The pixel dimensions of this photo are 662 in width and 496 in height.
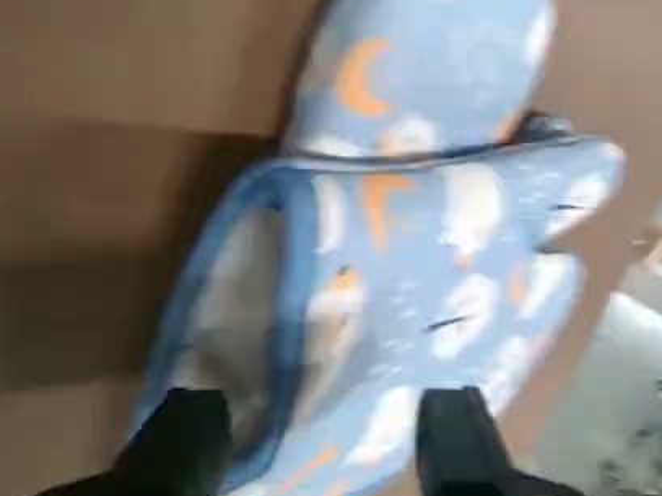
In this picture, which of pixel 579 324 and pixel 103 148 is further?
pixel 579 324

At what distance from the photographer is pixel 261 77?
0.183 meters

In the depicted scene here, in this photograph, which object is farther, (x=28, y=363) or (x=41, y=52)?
(x=28, y=363)

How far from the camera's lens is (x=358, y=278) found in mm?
171

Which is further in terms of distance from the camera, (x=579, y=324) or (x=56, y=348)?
(x=579, y=324)

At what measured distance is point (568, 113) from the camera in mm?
304

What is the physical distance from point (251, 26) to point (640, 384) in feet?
14.705

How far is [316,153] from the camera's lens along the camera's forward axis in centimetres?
18.5

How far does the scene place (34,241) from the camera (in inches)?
6.53

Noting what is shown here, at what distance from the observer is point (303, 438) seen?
0.191 metres

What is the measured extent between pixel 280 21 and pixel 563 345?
1.192 feet

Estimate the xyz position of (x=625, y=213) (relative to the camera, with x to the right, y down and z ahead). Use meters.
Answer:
(0.200, -0.023, 0.415)

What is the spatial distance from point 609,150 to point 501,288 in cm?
8.3

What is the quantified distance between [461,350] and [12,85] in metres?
0.184

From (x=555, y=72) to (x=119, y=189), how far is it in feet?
0.666

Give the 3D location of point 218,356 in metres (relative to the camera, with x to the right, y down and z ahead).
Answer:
(-0.031, 0.030, 0.178)

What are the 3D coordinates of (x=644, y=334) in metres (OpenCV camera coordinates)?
(1.813, 0.500, 3.551)

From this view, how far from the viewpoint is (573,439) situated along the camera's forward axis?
3.618m

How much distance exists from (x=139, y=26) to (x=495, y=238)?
0.463 feet

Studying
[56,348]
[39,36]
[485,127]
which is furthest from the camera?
[485,127]

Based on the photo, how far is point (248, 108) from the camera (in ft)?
0.609

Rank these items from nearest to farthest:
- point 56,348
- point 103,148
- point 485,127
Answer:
point 103,148, point 56,348, point 485,127

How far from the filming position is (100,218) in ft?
0.571
